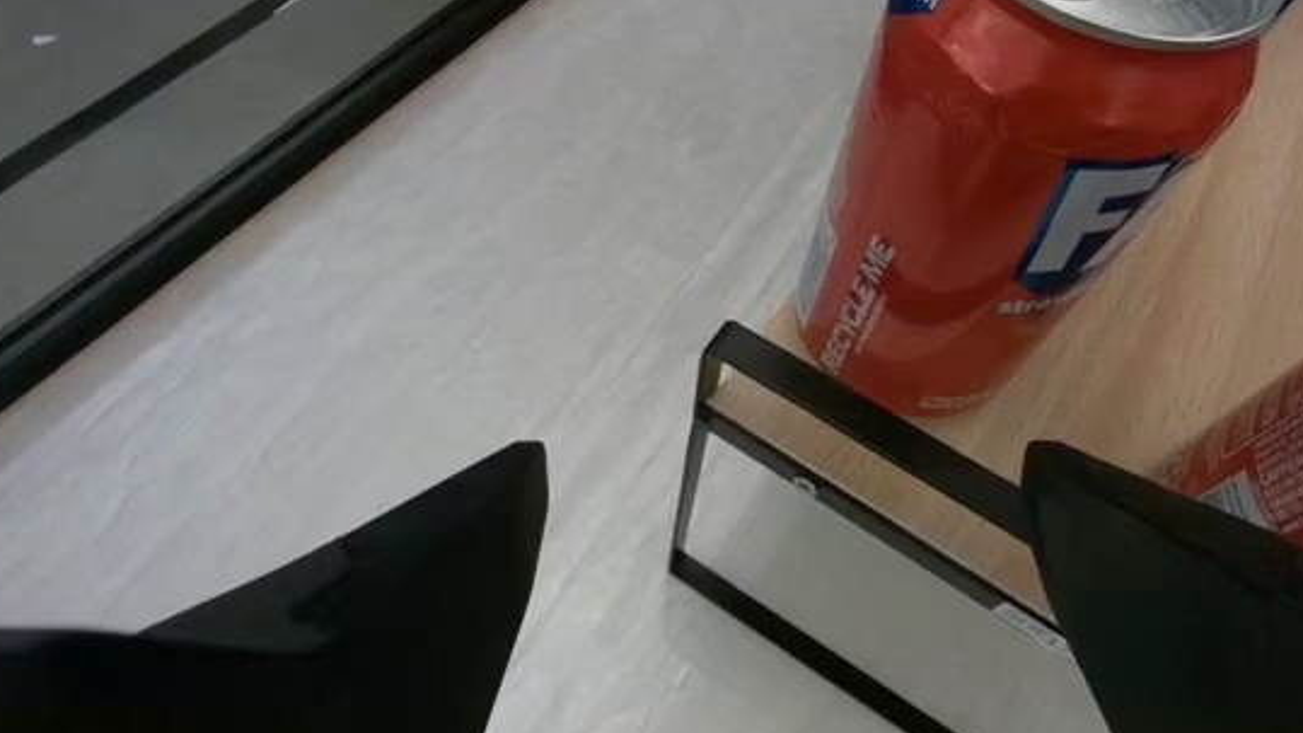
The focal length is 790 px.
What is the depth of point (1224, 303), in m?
0.249
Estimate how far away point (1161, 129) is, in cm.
12.2
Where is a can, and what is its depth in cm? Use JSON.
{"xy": [1081, 6], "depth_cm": 11.8}
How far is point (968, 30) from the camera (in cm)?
12.4
